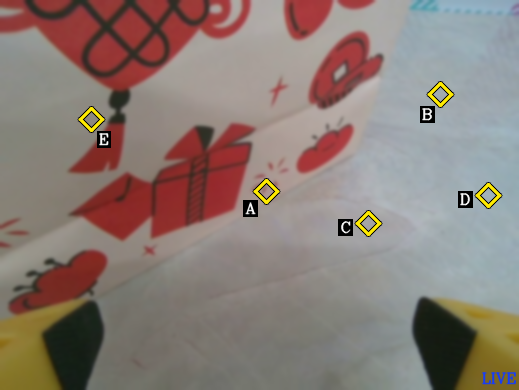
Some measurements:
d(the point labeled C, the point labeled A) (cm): 6.0
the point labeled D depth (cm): 19.3
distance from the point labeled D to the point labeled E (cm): 21.7
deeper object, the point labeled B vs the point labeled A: point labeled B
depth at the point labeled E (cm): 8.3
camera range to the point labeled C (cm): 17.8
